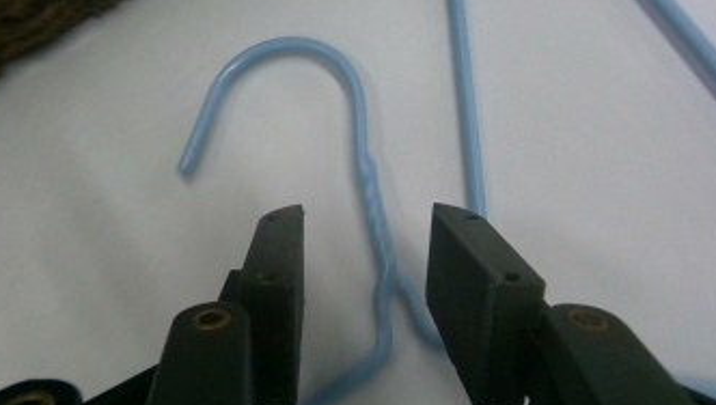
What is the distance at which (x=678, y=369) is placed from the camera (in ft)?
0.397

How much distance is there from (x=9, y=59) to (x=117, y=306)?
0.099 m

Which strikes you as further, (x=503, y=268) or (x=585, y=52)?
(x=585, y=52)

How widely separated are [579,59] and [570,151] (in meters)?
0.029

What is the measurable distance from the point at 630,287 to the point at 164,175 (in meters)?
0.137

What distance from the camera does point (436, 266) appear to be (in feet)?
0.309

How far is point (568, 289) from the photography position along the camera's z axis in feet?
0.419

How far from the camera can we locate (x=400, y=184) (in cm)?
13.8

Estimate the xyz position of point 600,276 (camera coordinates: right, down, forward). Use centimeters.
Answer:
(6.4, 2.0, 12.8)

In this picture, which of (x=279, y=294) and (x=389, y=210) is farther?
(x=389, y=210)

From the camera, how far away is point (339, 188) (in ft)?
0.458

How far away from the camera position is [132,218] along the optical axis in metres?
0.142

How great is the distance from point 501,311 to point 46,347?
0.135m

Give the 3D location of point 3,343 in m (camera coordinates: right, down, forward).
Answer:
(-0.110, 0.044, 0.135)

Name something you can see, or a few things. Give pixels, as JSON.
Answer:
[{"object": "hanger", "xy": [369, 194]}]

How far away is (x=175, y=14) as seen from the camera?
159 mm

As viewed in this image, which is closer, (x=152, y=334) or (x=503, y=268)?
(x=503, y=268)

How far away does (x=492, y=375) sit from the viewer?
0.077m
